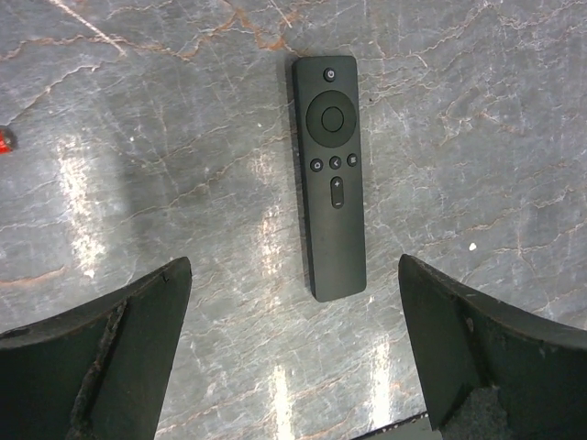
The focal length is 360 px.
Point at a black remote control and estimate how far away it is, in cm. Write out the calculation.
Position in the image: (325, 80)
Endpoints: (323, 56), (343, 296)
Apparent size = sqrt((343 - 323)^2 + (296 - 56)^2) = 241 px
True size ≈ 14.8 cm
Depth = focal length * true size / apparent size = 360 * 14.8 / 241 = 22.1 cm
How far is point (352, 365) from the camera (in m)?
0.274
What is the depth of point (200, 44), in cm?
18.6
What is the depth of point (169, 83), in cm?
18.5
